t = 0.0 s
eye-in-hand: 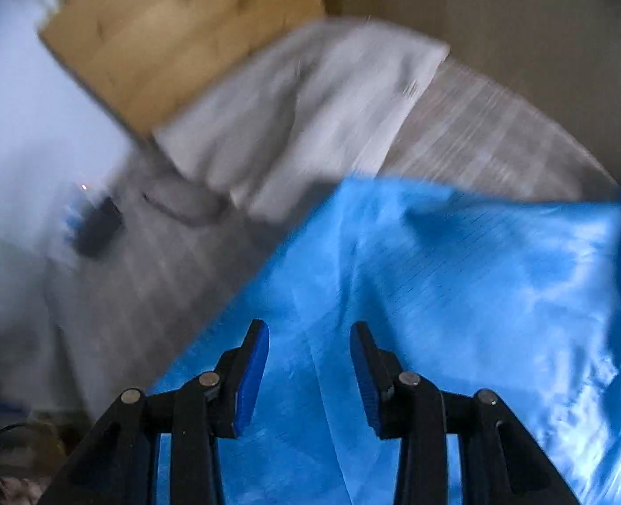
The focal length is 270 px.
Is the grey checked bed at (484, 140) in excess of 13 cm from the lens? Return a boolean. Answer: true
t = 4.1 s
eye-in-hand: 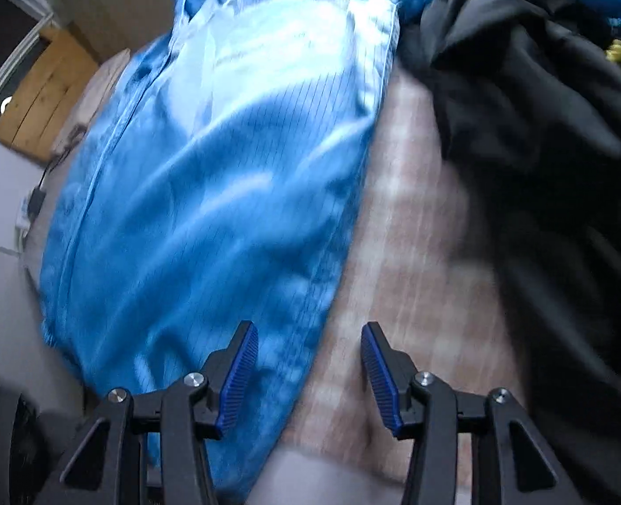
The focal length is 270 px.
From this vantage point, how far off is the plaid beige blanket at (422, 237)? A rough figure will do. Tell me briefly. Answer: 10 cm or so.
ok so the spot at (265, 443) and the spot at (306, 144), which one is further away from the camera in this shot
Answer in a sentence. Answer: The spot at (306, 144) is the more distant one.
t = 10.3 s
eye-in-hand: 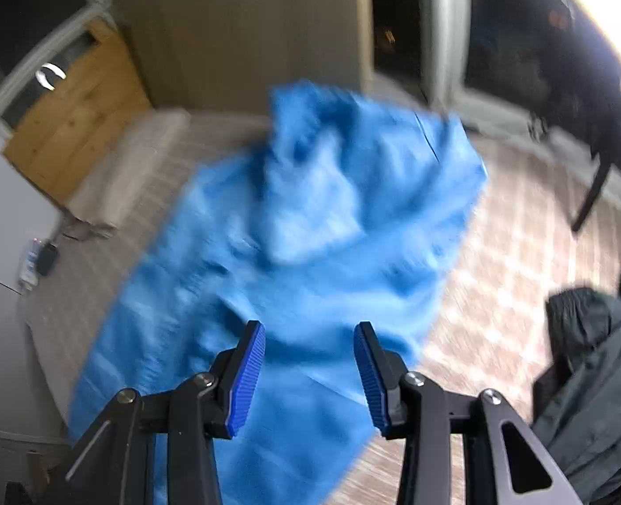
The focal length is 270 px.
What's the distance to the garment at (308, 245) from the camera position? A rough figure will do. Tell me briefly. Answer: Approximately 21 cm.
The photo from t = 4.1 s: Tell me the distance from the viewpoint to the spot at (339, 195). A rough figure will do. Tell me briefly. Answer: 11 cm.
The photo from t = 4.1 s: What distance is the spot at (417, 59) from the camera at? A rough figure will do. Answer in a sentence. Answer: The depth is 12 cm.
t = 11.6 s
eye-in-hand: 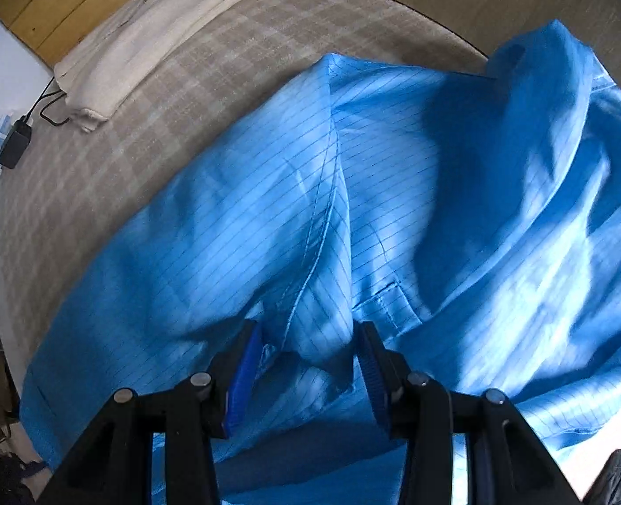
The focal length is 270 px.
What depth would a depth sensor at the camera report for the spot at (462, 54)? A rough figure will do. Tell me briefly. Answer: Looks like 14 cm.
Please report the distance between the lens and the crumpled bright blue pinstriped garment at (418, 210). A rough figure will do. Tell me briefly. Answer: Roughly 11 cm.
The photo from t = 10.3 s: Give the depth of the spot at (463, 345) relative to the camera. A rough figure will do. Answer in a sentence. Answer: The camera is 20 cm from the spot at (463, 345).
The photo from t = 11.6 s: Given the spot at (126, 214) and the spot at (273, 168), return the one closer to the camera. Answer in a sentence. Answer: The spot at (273, 168) is nearer.
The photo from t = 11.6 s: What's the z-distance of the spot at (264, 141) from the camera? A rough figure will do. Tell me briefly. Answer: 11 cm.
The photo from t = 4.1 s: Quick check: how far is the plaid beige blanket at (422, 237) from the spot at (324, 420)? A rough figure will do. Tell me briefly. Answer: roughly 8 cm
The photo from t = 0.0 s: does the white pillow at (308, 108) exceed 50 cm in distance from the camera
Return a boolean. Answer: false
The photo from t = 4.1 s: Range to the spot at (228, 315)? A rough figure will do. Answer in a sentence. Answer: The spot at (228, 315) sits about 11 cm away.
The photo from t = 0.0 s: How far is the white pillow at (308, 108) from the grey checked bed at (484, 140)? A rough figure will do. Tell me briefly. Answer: Just about 16 cm.
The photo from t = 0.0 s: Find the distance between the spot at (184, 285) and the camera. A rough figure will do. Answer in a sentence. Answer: The camera is 21 cm from the spot at (184, 285).
